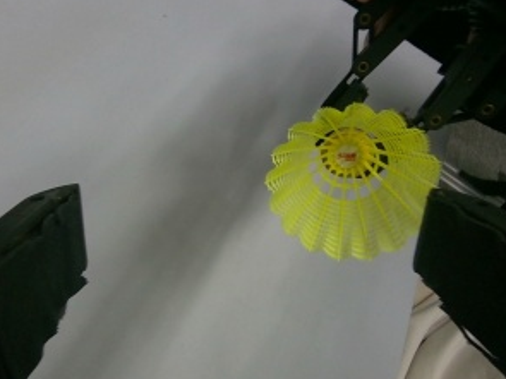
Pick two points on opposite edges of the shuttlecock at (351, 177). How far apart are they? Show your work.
Physical size: about 6.1 cm
Edges: (320, 251), (379, 112)
Apparent size = sqrt((379 - 320)^2 + (251 - 112)^2) = 151 px
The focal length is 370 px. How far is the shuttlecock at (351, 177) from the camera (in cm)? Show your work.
Depth = focal length * physical size / apparent size = 370 * 6.1 / 151 = 14.9 cm
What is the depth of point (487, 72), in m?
0.172
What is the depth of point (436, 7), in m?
0.170
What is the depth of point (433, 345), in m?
0.319
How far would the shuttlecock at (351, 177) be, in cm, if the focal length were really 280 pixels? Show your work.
Depth = focal length * physical size / apparent size = 280 * 6.1 / 151 = 11.3 cm
